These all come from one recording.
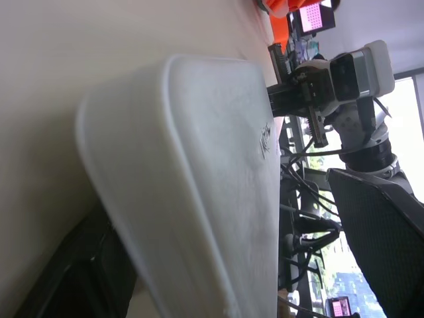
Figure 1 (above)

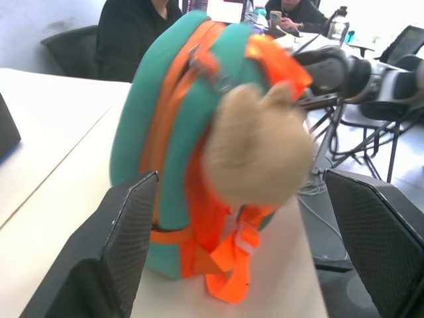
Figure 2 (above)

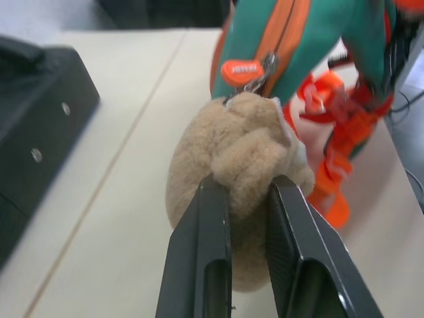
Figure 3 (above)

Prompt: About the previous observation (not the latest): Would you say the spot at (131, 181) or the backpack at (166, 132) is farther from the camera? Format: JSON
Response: {"result": "backpack at (166, 132)"}

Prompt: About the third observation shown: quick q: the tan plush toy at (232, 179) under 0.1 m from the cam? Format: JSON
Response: {"result": true}

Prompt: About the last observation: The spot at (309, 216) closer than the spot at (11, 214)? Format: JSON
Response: {"result": true}

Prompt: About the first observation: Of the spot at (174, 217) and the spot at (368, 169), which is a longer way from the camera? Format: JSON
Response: {"result": "spot at (368, 169)"}

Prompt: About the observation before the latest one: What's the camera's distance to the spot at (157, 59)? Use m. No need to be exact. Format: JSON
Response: {"result_m": 0.16}

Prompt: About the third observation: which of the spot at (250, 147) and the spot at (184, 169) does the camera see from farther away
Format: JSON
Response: {"result": "spot at (184, 169)"}

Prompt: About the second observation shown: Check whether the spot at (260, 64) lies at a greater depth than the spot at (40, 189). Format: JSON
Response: {"result": false}

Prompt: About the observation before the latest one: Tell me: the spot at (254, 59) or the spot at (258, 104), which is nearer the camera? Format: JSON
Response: {"result": "spot at (258, 104)"}

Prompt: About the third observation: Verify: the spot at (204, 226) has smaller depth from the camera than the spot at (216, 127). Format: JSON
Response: {"result": true}

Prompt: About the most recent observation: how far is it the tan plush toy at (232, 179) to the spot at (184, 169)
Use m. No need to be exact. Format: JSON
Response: {"result_m": 0.03}

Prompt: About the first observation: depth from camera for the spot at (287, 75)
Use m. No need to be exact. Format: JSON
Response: {"result_m": 0.27}

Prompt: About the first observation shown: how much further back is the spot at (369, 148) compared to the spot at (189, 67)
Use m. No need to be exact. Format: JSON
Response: {"result_m": 0.26}

